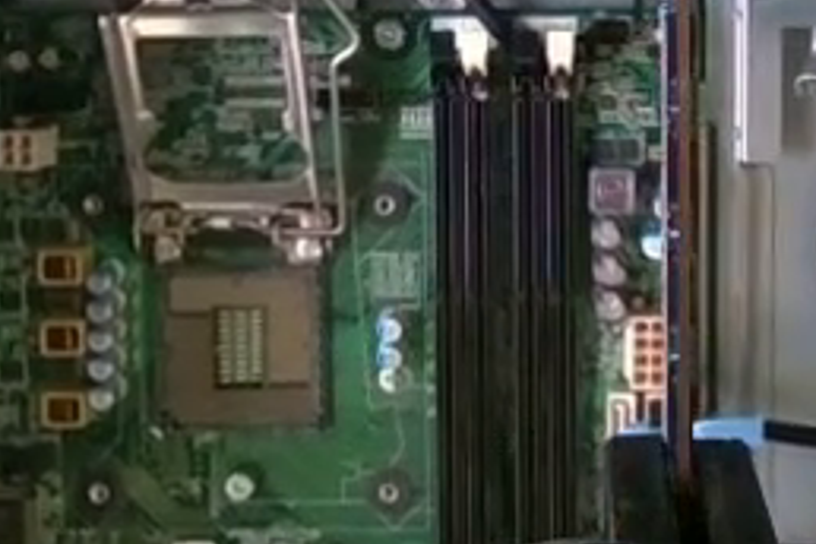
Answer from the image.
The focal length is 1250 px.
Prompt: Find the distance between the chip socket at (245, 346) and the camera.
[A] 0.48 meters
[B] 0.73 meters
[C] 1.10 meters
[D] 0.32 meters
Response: D

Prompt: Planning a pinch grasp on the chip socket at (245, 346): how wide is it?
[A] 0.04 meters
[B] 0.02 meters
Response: A

